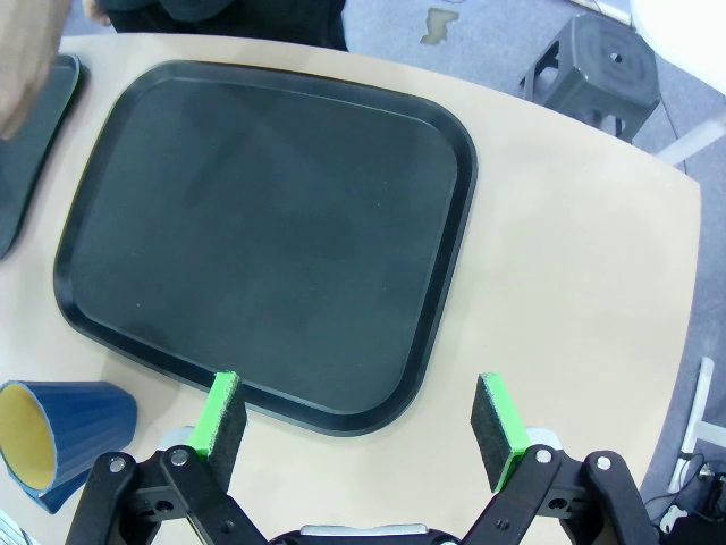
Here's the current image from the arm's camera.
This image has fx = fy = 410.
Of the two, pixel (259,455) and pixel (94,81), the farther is pixel (94,81).
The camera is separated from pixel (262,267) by 30.9 centimetres.
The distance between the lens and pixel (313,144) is 31.8 centimetres.
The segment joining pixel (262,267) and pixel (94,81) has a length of 31.0 centimetres.
